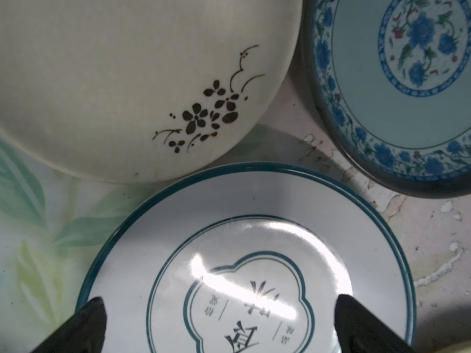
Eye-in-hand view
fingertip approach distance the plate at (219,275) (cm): 3.1
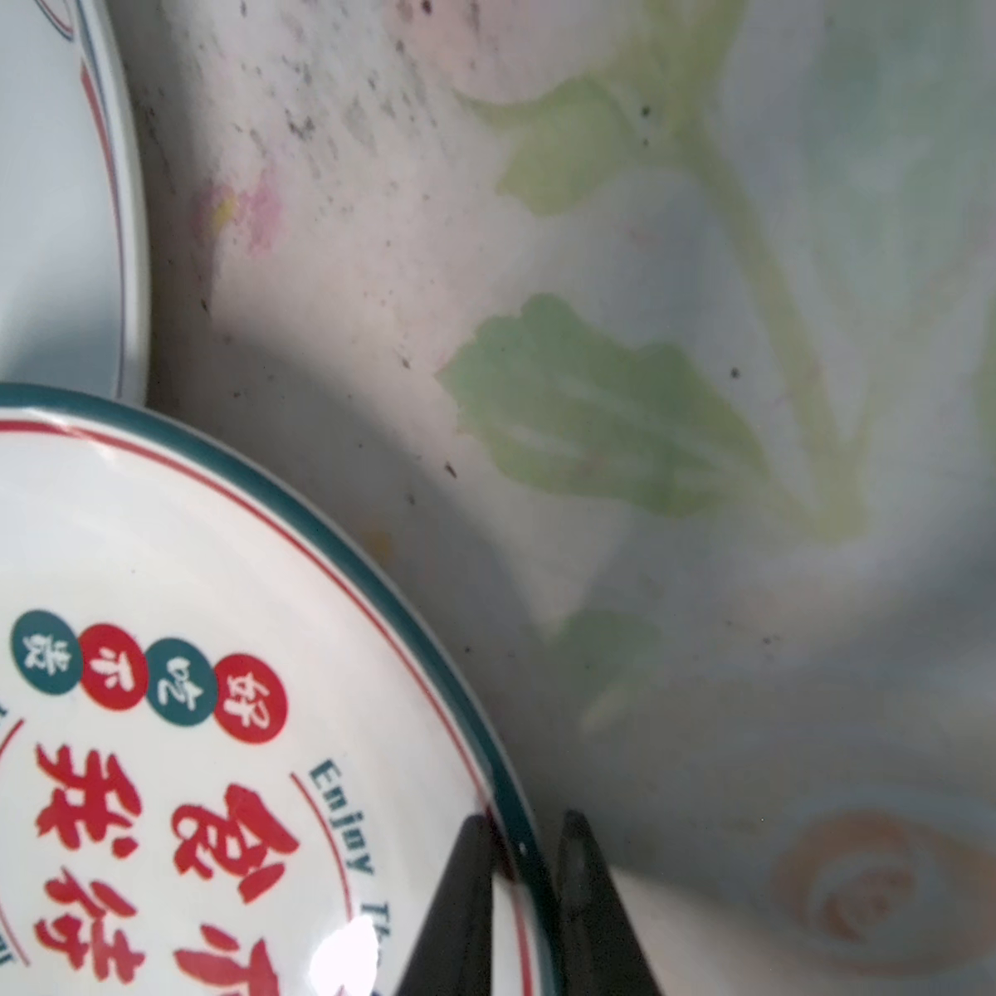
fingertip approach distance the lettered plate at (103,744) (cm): 2.5
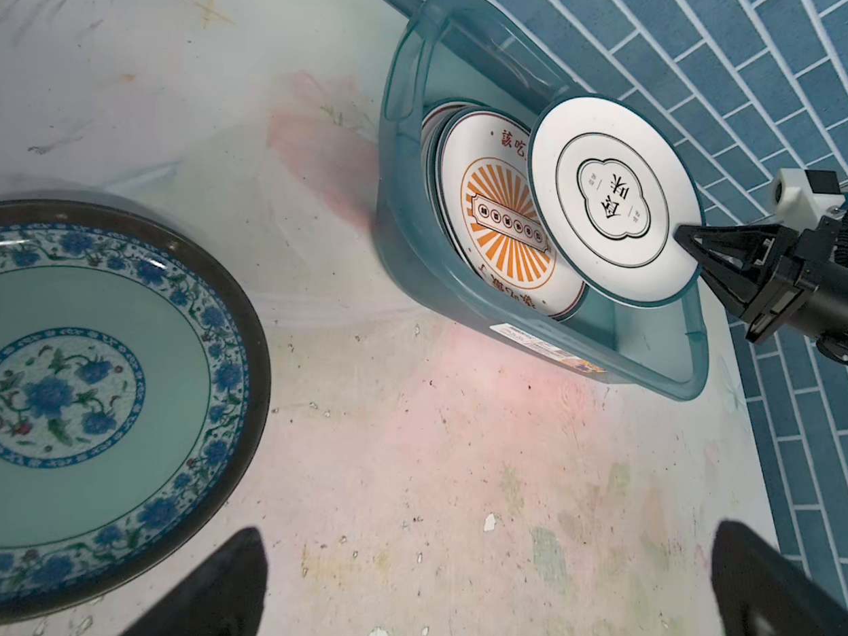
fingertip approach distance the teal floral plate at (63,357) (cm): 9.9
